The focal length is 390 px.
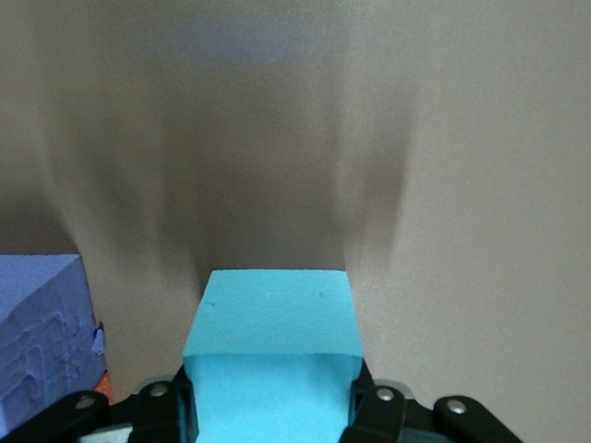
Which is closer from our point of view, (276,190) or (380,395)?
(380,395)

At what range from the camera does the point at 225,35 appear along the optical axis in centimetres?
14.2

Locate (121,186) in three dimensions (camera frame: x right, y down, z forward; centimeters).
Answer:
(-7.2, -1.4, 16.0)

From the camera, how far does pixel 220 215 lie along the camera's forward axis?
16.4 centimetres

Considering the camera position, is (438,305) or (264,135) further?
(438,305)

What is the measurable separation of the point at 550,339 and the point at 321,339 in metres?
0.132

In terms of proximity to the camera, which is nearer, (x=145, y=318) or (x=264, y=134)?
(x=264, y=134)

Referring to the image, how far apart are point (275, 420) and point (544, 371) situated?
0.483 feet

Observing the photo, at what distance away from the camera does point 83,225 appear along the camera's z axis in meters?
0.165

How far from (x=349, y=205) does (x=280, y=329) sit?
60 millimetres

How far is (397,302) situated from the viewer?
0.582 ft

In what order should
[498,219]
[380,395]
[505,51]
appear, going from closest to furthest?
1. [380,395]
2. [505,51]
3. [498,219]

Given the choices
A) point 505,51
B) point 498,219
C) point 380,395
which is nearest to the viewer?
point 380,395

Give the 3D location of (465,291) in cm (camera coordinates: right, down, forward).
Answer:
(7.9, 3.3, 17.6)

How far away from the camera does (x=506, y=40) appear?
142mm

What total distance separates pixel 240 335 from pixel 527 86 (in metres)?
0.143

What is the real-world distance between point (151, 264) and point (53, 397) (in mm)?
62

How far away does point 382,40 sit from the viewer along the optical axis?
14.2cm

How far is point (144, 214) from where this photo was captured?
16.4 cm

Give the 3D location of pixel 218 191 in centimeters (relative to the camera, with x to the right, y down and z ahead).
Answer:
(-3.2, -1.2, 16.1)

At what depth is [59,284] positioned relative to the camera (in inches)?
6.08

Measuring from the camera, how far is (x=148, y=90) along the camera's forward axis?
148 millimetres

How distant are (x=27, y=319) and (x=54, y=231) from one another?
43 mm
